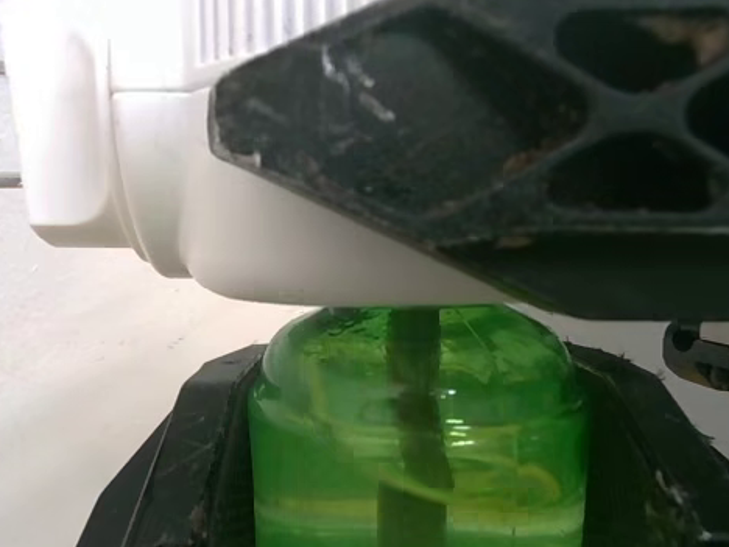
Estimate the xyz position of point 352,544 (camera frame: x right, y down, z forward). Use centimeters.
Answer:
(-0.1, 3.0, 6.5)

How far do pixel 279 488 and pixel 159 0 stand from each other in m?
0.05

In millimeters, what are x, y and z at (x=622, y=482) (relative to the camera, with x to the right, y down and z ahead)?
(28, 22, 64)

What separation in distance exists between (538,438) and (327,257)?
0.101ft

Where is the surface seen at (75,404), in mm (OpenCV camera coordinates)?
(-118, 53, 244)

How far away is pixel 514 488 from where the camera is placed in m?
0.07

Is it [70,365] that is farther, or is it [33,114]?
[70,365]

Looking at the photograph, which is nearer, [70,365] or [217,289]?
[217,289]

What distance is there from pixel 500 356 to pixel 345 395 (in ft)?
0.06

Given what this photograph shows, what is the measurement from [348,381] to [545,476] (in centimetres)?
2.4

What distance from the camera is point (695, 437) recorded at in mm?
64

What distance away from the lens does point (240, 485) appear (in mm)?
67

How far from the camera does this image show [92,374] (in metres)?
0.25

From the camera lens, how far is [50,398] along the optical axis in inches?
9.13

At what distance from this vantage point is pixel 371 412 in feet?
0.21

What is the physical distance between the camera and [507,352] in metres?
0.07

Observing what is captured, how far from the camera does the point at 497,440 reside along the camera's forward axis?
0.212 feet

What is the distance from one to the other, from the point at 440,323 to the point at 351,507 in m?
0.02

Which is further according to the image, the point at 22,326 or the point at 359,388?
the point at 22,326

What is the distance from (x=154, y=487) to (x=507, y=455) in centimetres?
3.7

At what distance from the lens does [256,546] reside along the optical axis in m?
0.07
